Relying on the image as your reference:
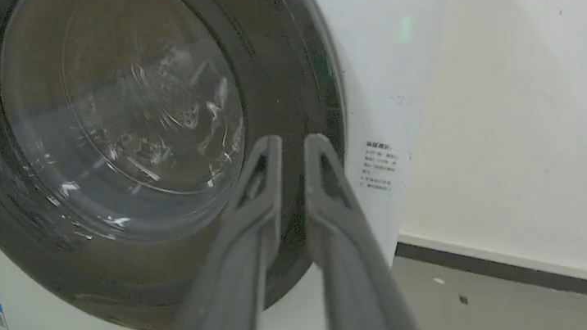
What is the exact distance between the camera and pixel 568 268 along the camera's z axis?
921 millimetres

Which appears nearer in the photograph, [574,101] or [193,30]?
[193,30]

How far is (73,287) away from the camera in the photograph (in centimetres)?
48.8

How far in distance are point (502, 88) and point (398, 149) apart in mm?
544

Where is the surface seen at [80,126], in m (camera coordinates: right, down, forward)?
(-0.266, -0.048, 0.495)

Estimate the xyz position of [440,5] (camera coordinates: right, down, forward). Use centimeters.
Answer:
(11.5, -12.4, 30.6)

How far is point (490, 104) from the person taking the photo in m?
0.801

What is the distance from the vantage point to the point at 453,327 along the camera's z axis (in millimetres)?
840

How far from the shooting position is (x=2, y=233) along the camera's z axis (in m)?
0.487

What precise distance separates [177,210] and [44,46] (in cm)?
24.2

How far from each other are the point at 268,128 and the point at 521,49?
62.7 cm

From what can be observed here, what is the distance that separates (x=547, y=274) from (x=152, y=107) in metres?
0.936

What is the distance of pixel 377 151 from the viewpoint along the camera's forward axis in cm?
36.6

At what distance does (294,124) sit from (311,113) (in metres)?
0.019

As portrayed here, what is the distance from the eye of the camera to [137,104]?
1.528 feet

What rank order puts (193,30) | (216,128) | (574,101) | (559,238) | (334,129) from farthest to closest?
(559,238), (574,101), (216,128), (193,30), (334,129)

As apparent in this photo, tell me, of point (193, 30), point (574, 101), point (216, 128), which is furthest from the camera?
point (574, 101)

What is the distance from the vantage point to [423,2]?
0.307m

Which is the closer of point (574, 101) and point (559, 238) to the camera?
point (574, 101)

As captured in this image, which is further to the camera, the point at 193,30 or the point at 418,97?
the point at 193,30

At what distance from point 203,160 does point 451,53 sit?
552mm

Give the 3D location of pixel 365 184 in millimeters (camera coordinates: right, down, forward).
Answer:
(67, 18, 382)

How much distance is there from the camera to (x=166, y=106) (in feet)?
1.503
